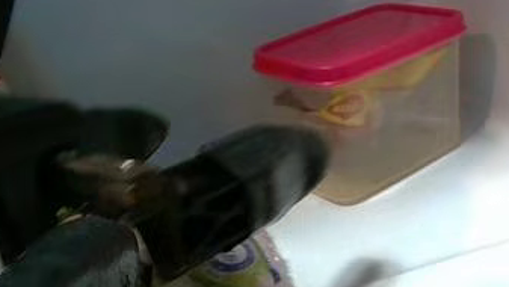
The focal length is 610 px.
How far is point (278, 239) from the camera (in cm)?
27.0
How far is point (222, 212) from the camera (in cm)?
16.7
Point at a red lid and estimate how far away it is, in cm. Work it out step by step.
Position in the image: (333, 53)
Edges: (268, 74), (457, 11)
Span in the image = √((457 - 268)² + (74 - 11)²) = 199 px
Real span ≈ 10.1 cm
Depth = focal length · real span / span in the image = 610 · 10.1 / 199 = 31.0 cm
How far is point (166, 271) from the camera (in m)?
0.160
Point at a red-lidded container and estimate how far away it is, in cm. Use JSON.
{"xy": [370, 76], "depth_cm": 28.9}
